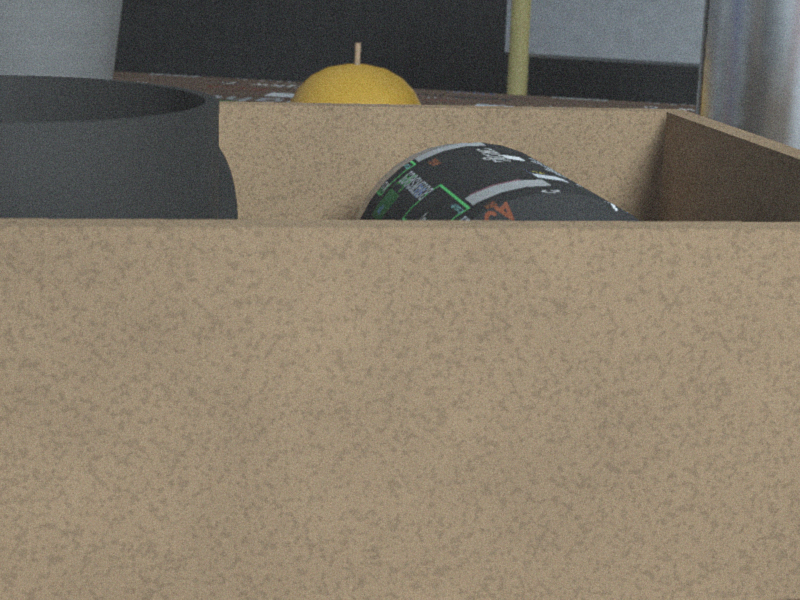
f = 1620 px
(1) Between the spot at pixel (117, 412) and the spot at pixel (104, 559), how far is it? Use cm.
Solution: About 2.8 centimeters
(2) Give the depth of the spot at pixel (495, 434) relative to the camera. Use cm.
Solution: About 30.3 centimeters
(3) At what distance from the camera does the spot at pixel (178, 142) appear? Use cm.
Solution: About 32.4 centimeters
(4) I want to know how far the spot at pixel (553, 485) is from the camera. Use cm.
Solution: About 30.8 centimeters
(5) Range to the spot at pixel (104, 559)? Use cm.
Solution: About 29.5 centimeters
